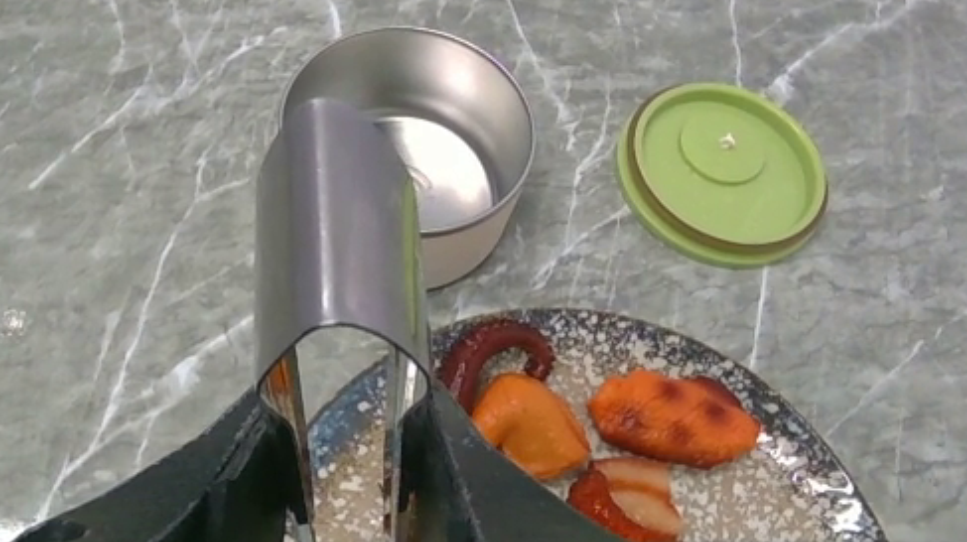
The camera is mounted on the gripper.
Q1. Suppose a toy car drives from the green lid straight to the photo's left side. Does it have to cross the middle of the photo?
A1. yes

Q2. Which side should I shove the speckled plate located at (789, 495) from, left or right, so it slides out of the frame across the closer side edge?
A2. left

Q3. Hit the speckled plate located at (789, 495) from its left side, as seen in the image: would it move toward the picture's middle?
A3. no

